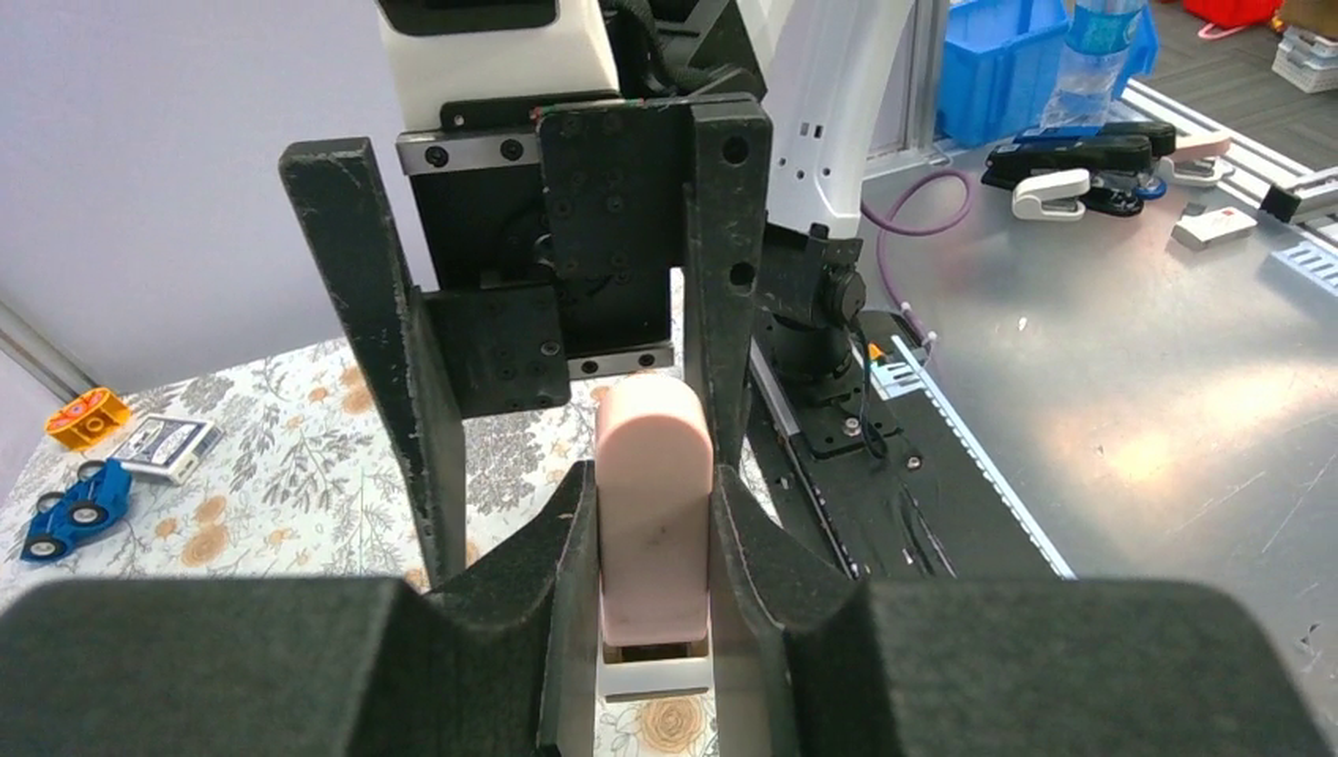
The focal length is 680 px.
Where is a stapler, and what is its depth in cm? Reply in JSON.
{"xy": [1192, 166], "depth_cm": 67.6}
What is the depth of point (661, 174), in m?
0.19
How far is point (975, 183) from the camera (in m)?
0.74
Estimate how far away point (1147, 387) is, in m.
0.52
